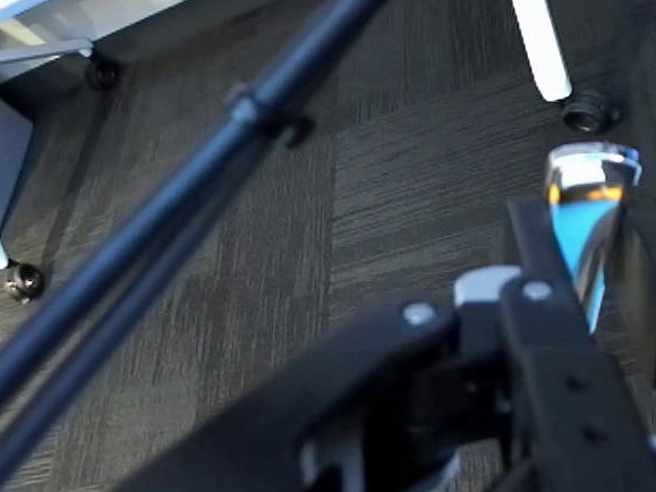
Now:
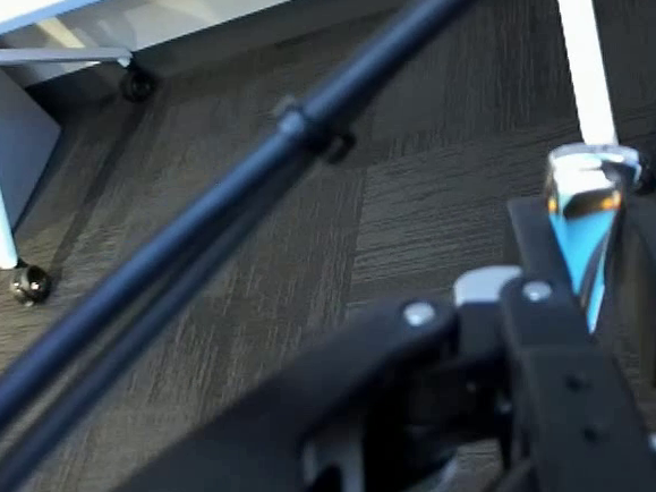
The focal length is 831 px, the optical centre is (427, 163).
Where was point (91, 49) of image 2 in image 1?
[51, 44]
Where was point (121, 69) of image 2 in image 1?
[84, 60]
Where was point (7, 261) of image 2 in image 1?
out of view
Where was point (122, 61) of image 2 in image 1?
[84, 52]
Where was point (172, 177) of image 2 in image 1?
[148, 162]
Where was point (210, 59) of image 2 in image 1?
[170, 40]
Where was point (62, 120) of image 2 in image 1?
[33, 116]
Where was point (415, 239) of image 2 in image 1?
[388, 200]
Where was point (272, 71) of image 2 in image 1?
[233, 47]
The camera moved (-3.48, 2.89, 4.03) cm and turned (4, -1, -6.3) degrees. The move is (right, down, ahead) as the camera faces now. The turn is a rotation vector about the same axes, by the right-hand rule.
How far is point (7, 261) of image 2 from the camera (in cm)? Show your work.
In image 1: out of view, so can't triangulate
Estimated depth ≈ 172.5 cm
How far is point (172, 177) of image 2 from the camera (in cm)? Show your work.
In image 1: (148, 162)
Lens distortion: small
Corrected for the turn = (148, 162) rotated by (-4, 1, 6.3) degrees = (162, 190)
Parallax in y = 190 − 177 = 13 px
Pixels from centre = 190 − 163 = 27 px
Depth = (focal length × move down − pixels from centre × move ahead) ÷ parallax = (831 × 2.89 − 27 × 4.03) ÷ 13 = (2401.59 − 108.81) ÷ 13 = 2292.78 ÷ 13 = 176.4 cm
